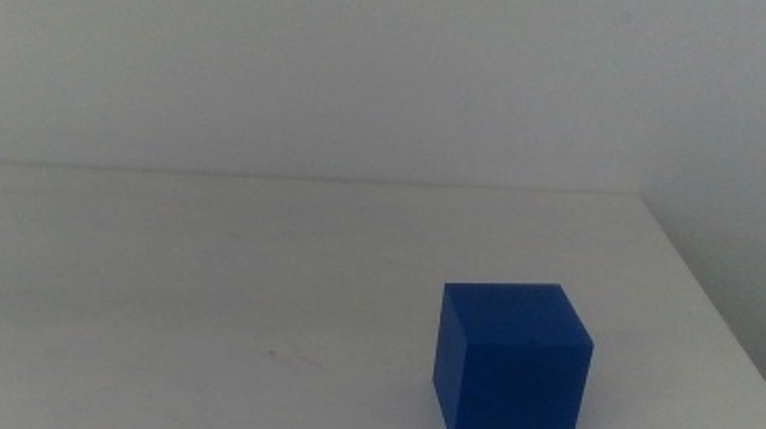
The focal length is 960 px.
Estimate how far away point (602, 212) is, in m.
0.63
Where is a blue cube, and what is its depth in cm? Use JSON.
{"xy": [515, 341], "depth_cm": 37.8}
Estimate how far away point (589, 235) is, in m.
0.60
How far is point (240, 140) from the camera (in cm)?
64.5
